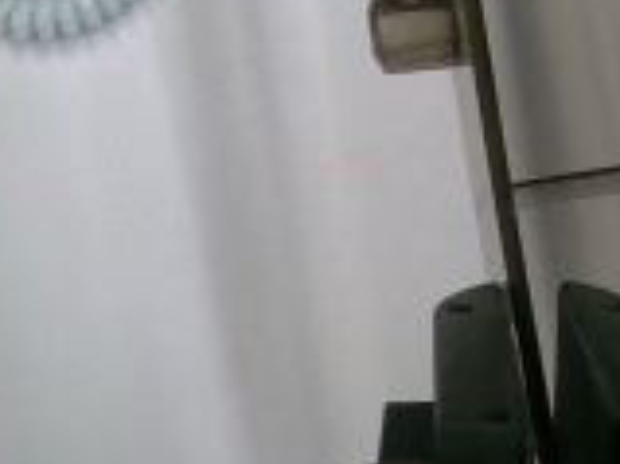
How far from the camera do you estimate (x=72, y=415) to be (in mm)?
190

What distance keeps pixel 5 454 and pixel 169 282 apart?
0.163 feet

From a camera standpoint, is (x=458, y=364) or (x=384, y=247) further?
(x=384, y=247)

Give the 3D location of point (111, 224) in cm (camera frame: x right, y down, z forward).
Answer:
(-4.2, -0.1, 19.5)

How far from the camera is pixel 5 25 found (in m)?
0.198

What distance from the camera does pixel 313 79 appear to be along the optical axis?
0.642 feet

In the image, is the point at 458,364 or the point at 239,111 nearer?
the point at 458,364

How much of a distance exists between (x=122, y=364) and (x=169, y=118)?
0.055 metres

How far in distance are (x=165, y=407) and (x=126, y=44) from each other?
80 millimetres

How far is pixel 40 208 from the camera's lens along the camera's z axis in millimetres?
196

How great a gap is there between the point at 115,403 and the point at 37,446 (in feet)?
0.060

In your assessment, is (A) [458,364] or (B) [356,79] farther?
(B) [356,79]

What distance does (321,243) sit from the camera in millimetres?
191

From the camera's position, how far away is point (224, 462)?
0.187 m

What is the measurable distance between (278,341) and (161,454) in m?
0.035

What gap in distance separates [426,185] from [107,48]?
7.6 cm

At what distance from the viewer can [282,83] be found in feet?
0.643

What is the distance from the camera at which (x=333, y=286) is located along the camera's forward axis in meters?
0.189

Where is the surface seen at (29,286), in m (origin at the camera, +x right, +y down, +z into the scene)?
(-0.059, 0.012, 0.194)

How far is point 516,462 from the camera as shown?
7.3 cm

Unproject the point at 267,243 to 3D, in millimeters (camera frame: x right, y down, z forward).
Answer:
(-9, 3, 192)
